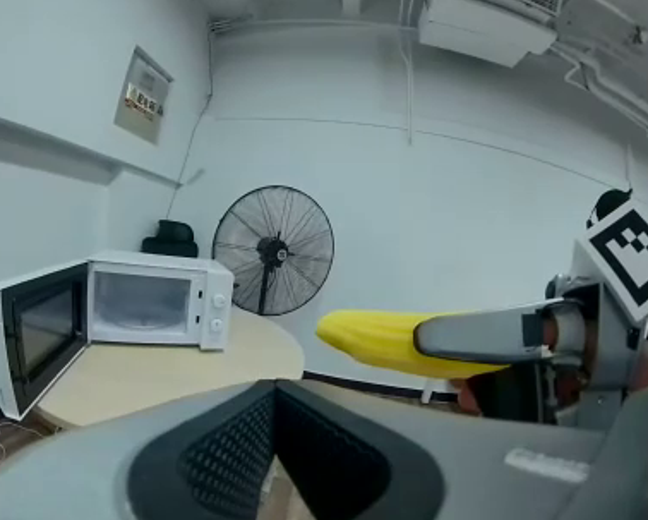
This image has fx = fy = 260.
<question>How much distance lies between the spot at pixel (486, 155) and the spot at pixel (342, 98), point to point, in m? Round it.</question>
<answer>1.3</answer>
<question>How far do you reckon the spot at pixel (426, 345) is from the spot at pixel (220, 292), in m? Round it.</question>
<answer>0.7</answer>
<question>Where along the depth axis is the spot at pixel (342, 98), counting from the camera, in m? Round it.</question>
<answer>1.9</answer>
